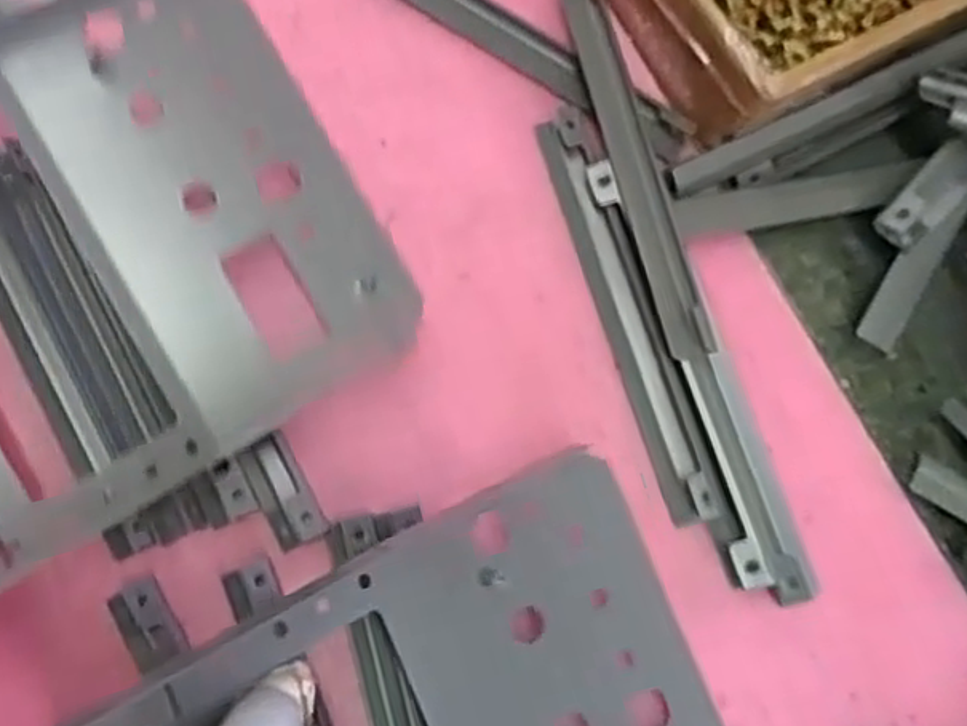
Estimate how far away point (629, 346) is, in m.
0.352
